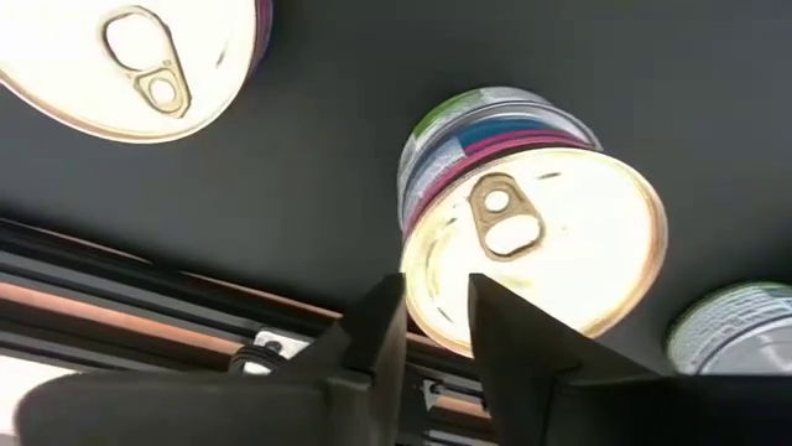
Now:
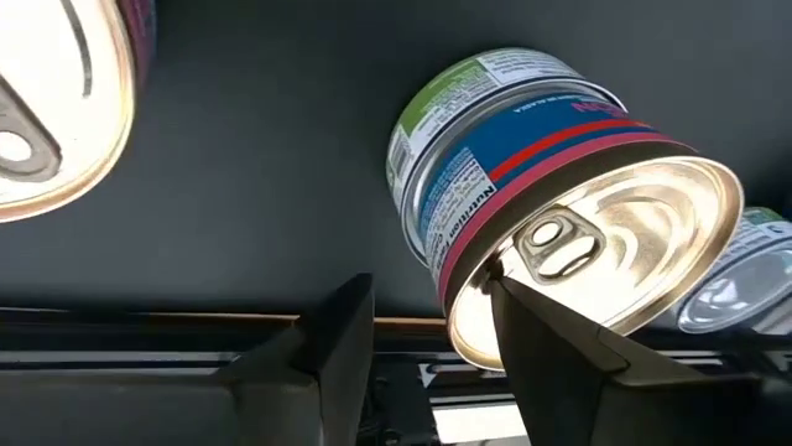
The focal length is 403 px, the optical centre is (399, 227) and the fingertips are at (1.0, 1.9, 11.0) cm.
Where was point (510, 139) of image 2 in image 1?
[486, 130]
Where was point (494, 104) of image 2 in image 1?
[482, 115]
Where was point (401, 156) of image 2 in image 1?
[408, 156]
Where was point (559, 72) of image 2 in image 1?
[538, 101]
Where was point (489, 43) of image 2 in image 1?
[493, 83]
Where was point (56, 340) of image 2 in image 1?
[124, 278]
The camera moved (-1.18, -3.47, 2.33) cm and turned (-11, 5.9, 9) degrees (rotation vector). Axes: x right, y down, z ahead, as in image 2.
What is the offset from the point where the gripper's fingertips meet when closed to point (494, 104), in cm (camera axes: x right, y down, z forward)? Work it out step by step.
In image 1: (482, 115)
Lens distortion: small
Without the rotation = (482, 115) rotated by (11, -5.9, -9) degrees = (418, 19)
Shift in y = 19 - 104 = -85 px
Pixels from centre = 19 - 227 = -208 px
Depth = (focal length * move down - pixels from centre * move ahead) / shift = (403 * (-3.47) - (-208) * 2.33) / (-85) = (-1398.41 - (-484.64)) / (-85) = -913.77 / (-85) = 10.8 cm
Right of the camera = (x - centre x) * depth / focal length = (494 - 399) * 10.8 / 403 = 2.5 cm
Down from the camera = (y - centre y) * depth / focal length = (104 - 227) * 10.8 / 403 = -3.3 cm
From the fingertips = (right, down, depth) - fingertips = (2.5, -3.3, 10.8) - (1.0, 1.9, 11.0) = (1.5, -5.2, -0.2) cm
Between the fingers? no
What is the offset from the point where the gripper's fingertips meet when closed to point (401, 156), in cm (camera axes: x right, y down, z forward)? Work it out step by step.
In image 1: (408, 156)
Lens distortion: small
Without the rotation = (408, 156) rotated by (11, -5.9, -9) degrees = (348, 75)
Shift in y = 75 - 156 = -81 px
Pixels from centre = 75 - 227 = -152 px
Depth = (focal length * move down - pixels from centre * move ahead) / shift = (403 * (-3.47) - (-152) * 2.33) / (-81) = (-1398.41 - (-354.16)) / (-81) = -1044.25 / (-81) = 12.9 cm
Right of the camera = (x - centre x) * depth / focal length = (401 - 399) * 12.9 / 403 = 0.1 cm
Down from the camera = (y - centre y) * depth / focal length = (156 - 227) * 12.9 / 403 = -2.3 cm
From the fingertips = (right, down, depth) - fingertips = (0.1, -2.3, 12.9) - (1.0, 1.9, 11.0) = (-0.9, -4.2, 1.9) cm
Between the fingers? no
